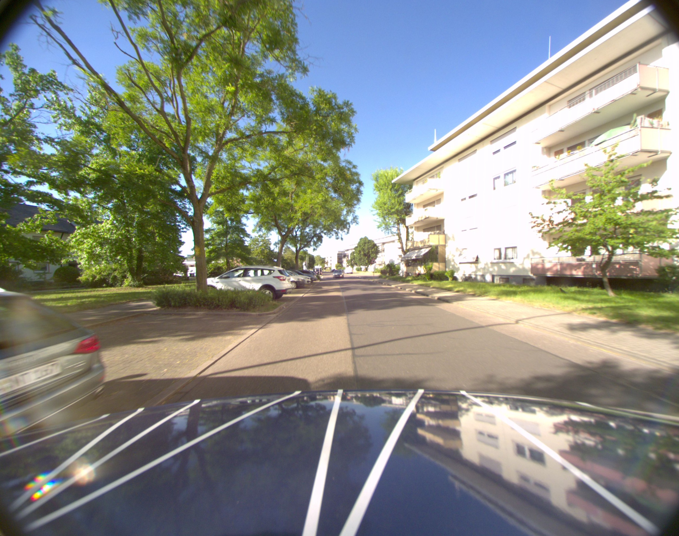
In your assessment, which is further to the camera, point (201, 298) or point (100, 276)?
point (100, 276)

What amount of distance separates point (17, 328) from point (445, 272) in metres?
23.6

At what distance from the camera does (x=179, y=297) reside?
8.39 metres

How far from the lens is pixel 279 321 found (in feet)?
25.8

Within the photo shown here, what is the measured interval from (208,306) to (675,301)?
16760 millimetres

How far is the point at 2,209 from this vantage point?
969 cm

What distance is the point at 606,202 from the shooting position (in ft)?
28.4

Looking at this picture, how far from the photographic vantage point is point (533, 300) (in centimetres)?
923

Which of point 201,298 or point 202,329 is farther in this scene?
point 201,298

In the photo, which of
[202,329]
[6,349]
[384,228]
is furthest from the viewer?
[384,228]

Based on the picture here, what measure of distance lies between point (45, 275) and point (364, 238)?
212 ft

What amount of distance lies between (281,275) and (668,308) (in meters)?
13.1

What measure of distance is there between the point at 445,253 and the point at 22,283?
3291 cm

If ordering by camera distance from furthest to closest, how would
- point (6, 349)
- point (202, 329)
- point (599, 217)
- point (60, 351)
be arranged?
point (599, 217)
point (202, 329)
point (60, 351)
point (6, 349)

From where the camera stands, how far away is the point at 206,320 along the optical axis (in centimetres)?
780

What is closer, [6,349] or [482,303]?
[6,349]

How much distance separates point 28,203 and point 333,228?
95.6ft

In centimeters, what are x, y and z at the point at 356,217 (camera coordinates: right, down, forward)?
(117, -408, 1818)

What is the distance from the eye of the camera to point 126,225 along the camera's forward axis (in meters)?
17.6

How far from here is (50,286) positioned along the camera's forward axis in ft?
74.8

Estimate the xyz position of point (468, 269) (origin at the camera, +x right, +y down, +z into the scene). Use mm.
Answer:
(11306, -99, 21094)

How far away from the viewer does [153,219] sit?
18460mm

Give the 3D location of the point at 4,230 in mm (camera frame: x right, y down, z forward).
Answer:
(-15754, -1852, 11151)
